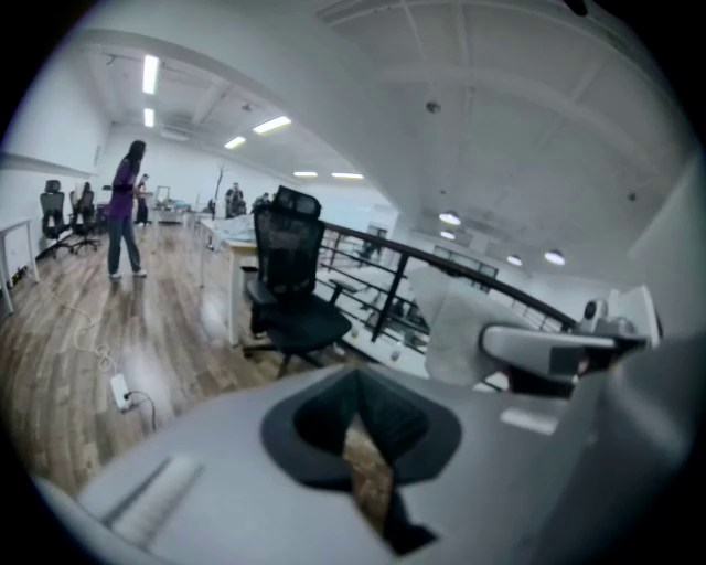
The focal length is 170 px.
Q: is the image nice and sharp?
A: no, it's kind of soft and hazy, with dark corners from the fisheye lens.
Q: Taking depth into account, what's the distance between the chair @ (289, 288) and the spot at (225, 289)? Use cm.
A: 124.9 cm
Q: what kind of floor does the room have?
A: it's a wood-look plank floor in mixed brown and greyish tones.
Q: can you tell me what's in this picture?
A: it's a fisheye view of an open office with a person in a purple top standing on the left, a black mesh office chair by a desk and railing in the middle, and pale grey equipment up close.
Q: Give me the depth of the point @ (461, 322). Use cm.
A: 11.9 cm
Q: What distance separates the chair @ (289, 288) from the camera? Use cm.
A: 105.9 cm
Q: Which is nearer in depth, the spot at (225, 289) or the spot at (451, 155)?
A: the spot at (225, 289)
